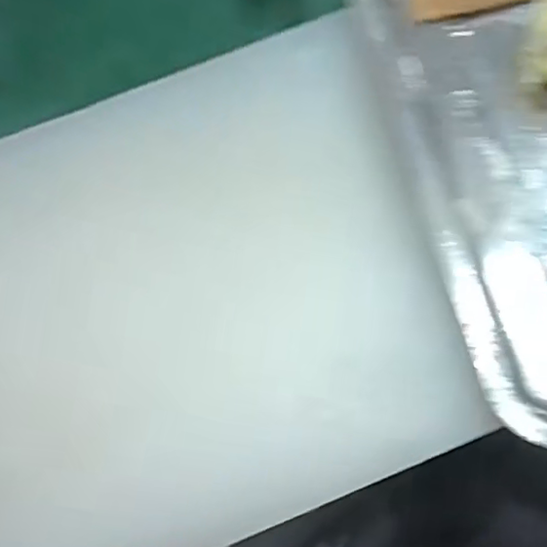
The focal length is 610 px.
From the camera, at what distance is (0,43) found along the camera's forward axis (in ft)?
1.477

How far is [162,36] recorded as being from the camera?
42.2 centimetres

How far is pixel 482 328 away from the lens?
28.6cm

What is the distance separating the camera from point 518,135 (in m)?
0.325

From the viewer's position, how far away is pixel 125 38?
425 mm

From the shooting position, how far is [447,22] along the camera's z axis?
0.348m

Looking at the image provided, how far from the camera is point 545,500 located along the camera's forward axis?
38.4cm

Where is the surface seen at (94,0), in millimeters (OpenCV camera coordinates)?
(-100, -159, 434)

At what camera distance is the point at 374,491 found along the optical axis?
1.384 feet

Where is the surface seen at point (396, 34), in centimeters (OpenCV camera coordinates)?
(7.0, -12.5, 34.9)

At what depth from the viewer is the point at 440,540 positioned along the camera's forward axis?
38.3 centimetres
